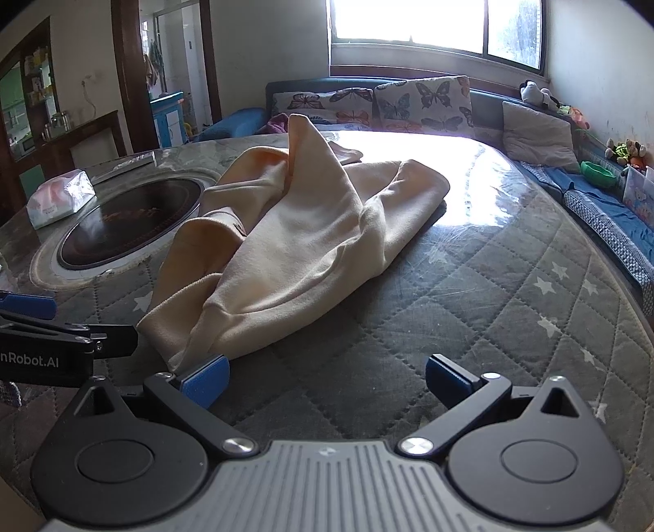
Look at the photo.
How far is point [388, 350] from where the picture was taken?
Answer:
0.176 m from the camera.
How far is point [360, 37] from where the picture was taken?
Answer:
1.980 m from the camera.
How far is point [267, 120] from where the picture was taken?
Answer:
1.633 m from the camera.
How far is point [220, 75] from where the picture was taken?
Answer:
1.644 m from the camera.
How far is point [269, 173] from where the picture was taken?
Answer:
0.286 m from the camera.
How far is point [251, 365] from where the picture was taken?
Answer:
0.170 m from the camera.
